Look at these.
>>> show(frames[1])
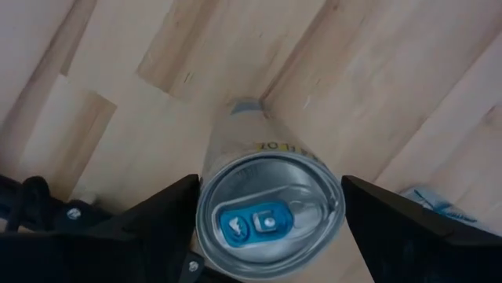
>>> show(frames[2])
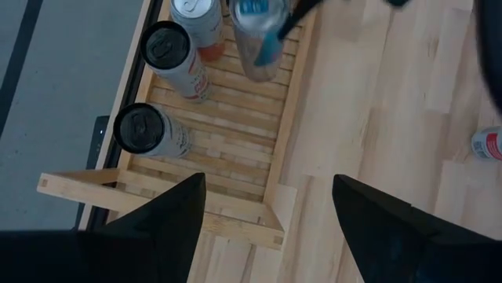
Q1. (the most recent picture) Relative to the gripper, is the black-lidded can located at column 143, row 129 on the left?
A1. yep

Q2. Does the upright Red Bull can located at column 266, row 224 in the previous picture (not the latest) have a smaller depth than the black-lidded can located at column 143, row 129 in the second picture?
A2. yep

